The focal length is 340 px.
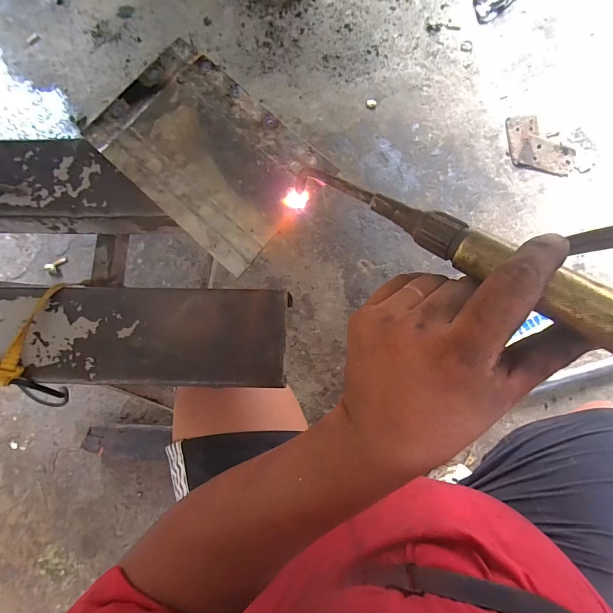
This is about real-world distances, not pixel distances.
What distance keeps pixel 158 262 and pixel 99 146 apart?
20.93 inches

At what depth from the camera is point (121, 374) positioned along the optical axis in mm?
338

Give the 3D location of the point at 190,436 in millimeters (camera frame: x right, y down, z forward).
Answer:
(-143, 161, 424)

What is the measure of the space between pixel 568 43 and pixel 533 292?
115.5cm

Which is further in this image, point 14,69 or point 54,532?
point 14,69

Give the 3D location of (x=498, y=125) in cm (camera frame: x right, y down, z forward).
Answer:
(48.9, -46.2, 87.7)

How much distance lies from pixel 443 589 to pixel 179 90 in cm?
54.2

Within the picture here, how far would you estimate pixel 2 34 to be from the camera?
42.33 inches

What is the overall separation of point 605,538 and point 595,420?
0.14 metres

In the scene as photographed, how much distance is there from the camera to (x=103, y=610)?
0.21 meters

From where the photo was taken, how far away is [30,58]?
1.05m

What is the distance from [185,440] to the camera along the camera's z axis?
16.63 inches

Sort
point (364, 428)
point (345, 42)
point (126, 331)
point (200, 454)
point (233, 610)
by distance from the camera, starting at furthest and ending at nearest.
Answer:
1. point (345, 42)
2. point (200, 454)
3. point (126, 331)
4. point (233, 610)
5. point (364, 428)

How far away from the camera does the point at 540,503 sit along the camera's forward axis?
17.42 inches

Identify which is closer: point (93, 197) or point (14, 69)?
point (93, 197)

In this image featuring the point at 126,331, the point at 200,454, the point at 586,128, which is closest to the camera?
the point at 126,331

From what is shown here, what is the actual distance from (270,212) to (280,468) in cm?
24.3

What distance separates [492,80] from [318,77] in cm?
46.0

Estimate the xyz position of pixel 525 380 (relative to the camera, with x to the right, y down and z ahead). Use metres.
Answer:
(0.118, 0.040, 0.186)

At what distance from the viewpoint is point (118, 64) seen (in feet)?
3.33

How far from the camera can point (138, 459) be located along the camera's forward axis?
78.2 cm

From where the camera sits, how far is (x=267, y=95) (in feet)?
3.08

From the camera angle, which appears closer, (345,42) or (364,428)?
(364,428)
